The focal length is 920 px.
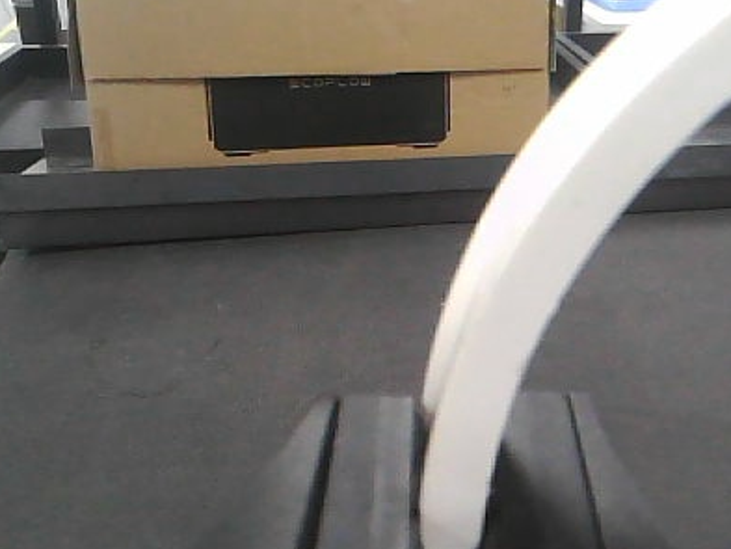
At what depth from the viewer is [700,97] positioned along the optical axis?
82mm

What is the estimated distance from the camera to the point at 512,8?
88.5 cm

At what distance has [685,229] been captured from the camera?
932 mm

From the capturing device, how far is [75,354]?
0.758 metres

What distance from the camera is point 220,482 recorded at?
2.006 feet

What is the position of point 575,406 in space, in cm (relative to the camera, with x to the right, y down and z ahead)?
(2.4, 1.5, 10.4)

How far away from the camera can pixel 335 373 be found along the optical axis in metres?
0.717

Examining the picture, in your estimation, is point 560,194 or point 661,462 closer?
point 560,194

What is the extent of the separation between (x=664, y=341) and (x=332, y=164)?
1.177 feet

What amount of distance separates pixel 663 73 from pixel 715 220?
3.059 ft

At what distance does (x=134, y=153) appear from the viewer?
0.905 metres

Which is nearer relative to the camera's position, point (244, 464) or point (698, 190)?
point (244, 464)

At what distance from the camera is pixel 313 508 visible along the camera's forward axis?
88 millimetres

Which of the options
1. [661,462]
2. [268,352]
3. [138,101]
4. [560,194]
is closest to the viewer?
[560,194]

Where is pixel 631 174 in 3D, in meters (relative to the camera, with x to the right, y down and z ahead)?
(0.025, -0.009, 0.084)

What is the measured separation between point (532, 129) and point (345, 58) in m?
0.210

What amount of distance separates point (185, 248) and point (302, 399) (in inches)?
11.59

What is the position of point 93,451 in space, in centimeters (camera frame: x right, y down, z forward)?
(-18.0, 11.7, 64.7)

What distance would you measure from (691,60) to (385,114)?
2.779 feet

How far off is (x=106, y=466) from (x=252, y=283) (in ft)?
0.846

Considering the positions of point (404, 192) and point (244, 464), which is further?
point (404, 192)

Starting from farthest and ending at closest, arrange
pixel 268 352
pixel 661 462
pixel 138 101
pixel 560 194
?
pixel 138 101
pixel 268 352
pixel 661 462
pixel 560 194

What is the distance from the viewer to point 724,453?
24.30 inches
